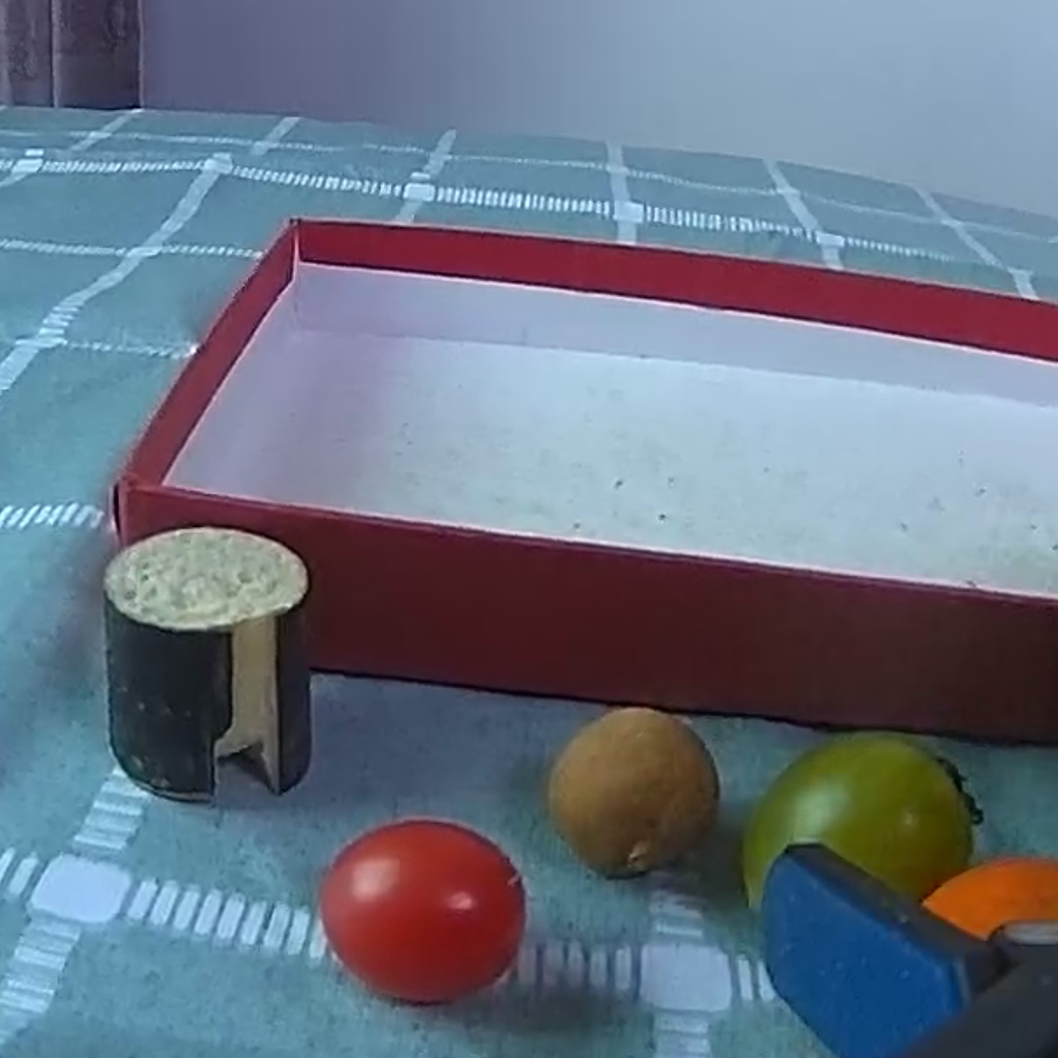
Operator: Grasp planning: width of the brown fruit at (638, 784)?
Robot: My estimate is 1.0 inches.
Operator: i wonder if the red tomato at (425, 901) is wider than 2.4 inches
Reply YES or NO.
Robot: NO
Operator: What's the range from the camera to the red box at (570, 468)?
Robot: Estimated at 12.5 inches.
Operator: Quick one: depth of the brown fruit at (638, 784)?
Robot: The brown fruit at (638, 784) sits about 7.5 inches away.
